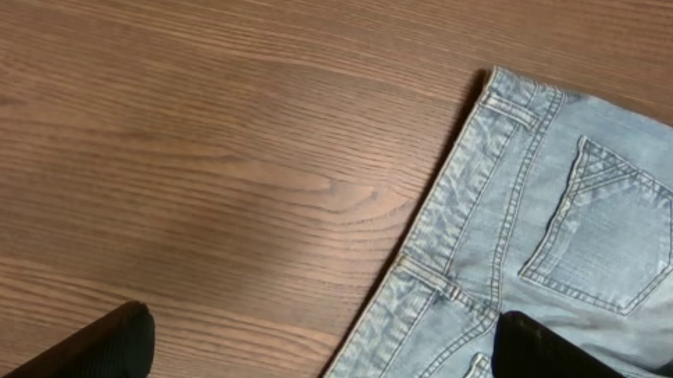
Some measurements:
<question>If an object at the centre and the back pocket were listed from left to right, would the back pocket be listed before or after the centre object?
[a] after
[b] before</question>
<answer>a</answer>
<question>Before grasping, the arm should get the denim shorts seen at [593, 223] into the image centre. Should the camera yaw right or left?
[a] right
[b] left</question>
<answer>a</answer>
